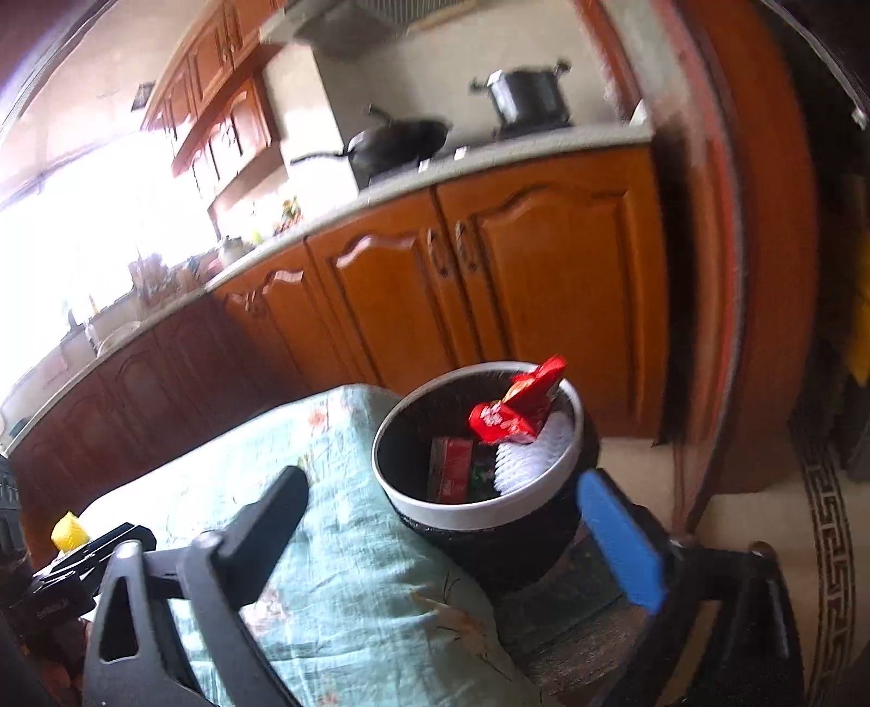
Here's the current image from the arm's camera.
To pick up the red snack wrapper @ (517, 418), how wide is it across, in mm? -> It's about 38 millimeters across.
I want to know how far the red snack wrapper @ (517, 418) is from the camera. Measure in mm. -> I'd say 231 millimeters.
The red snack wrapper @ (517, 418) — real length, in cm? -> I'd put the red snack wrapper @ (517, 418) at 8.0 centimeters.
